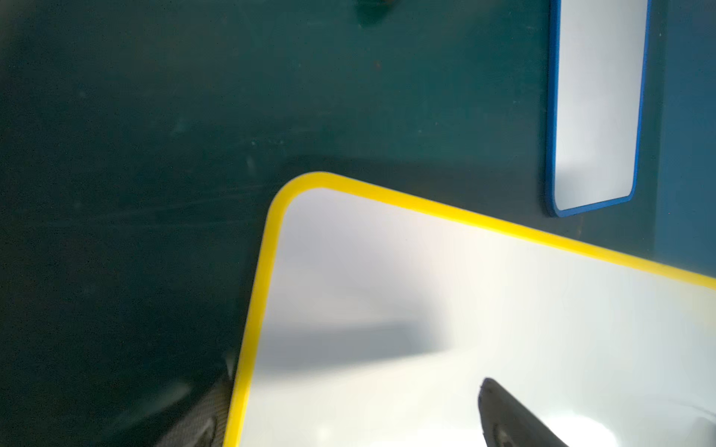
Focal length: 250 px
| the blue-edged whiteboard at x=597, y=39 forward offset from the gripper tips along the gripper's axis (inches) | 7.8 |
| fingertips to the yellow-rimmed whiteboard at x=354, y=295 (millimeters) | 33 |
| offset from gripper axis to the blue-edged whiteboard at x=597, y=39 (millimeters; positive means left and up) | -208, 131 |
